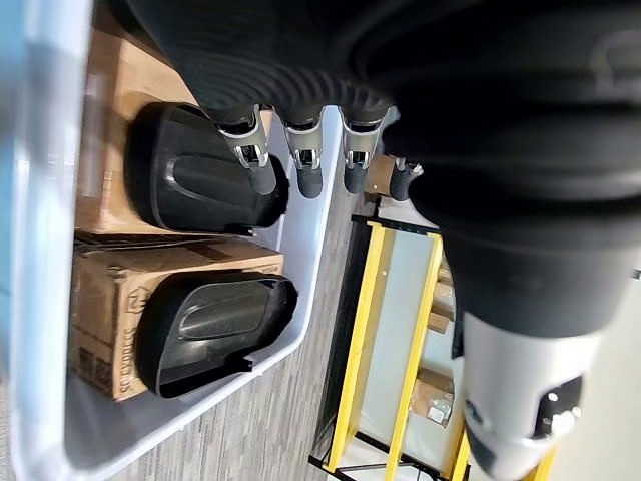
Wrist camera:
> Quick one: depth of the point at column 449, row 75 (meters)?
Close to 0.050 m.
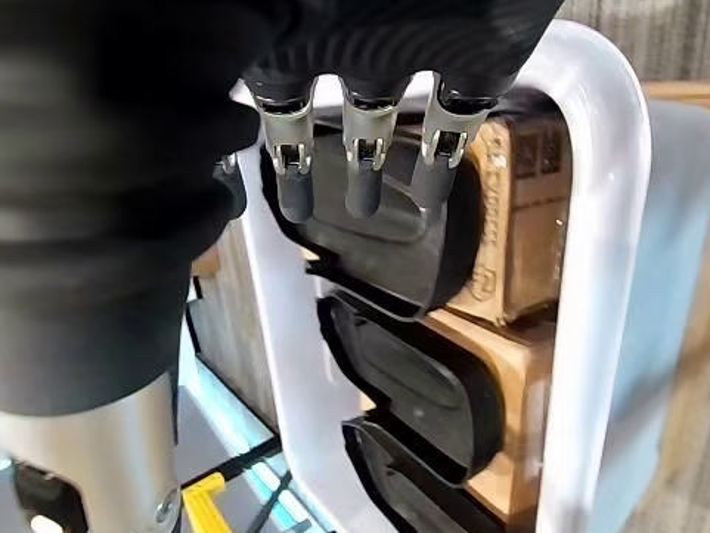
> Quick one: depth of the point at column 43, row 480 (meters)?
Close to 0.065 m.
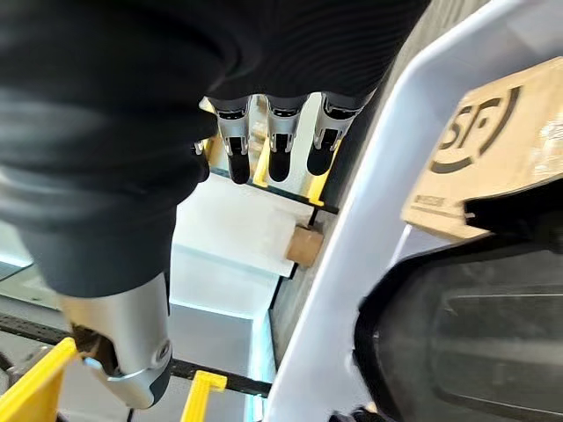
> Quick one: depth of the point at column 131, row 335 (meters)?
Close to 0.075 m.
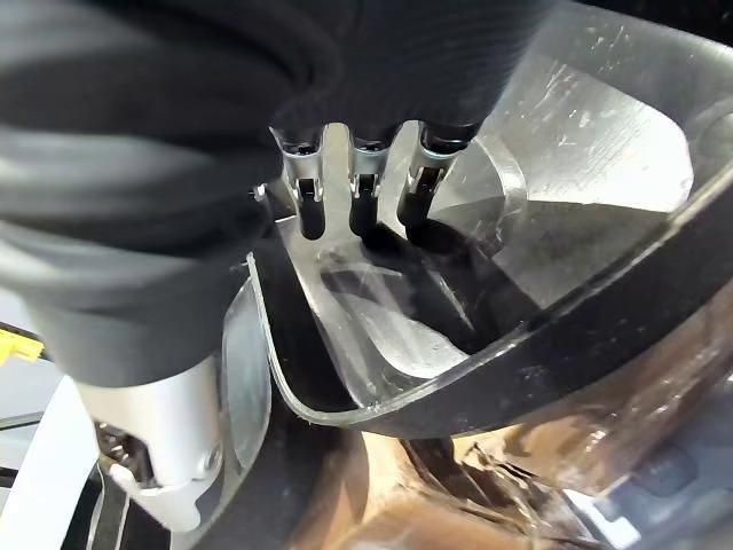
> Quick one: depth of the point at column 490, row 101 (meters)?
Close to 0.073 m.
